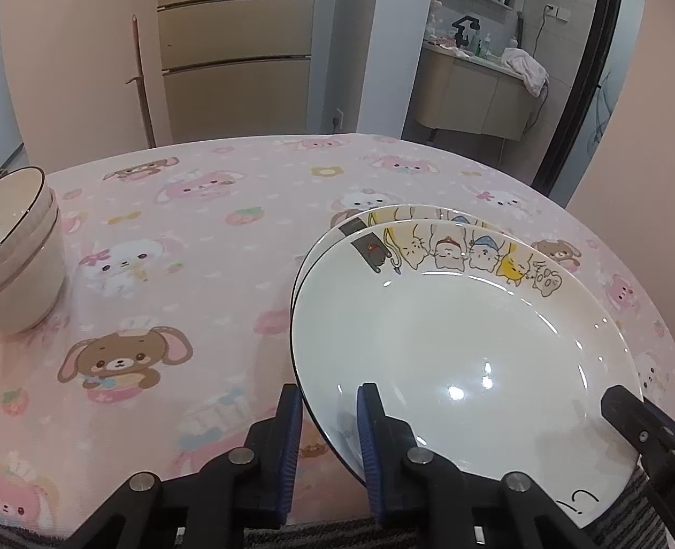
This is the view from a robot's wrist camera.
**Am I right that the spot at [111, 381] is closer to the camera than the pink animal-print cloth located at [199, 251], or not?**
yes

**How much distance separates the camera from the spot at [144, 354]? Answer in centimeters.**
approximately 17.2 centimeters

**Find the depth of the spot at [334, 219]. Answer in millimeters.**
approximately 286 millimeters

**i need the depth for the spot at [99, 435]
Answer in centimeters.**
approximately 13.1 centimeters

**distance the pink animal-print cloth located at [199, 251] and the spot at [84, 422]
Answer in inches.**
approximately 6.0 inches

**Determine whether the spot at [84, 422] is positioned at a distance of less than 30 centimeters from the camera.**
yes

